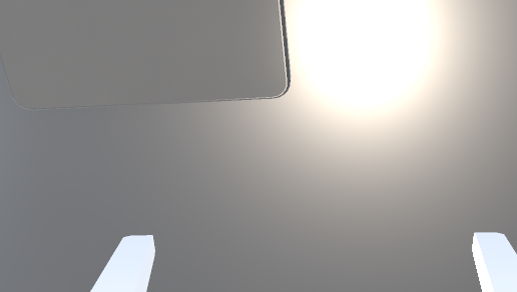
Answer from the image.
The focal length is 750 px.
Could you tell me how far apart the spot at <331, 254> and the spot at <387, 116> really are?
10.0 centimeters

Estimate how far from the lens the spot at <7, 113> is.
41.3 centimeters

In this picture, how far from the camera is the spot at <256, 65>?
37.5 centimeters

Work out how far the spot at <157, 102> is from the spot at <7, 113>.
8.5 centimeters

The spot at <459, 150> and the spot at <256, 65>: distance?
12.1 centimeters

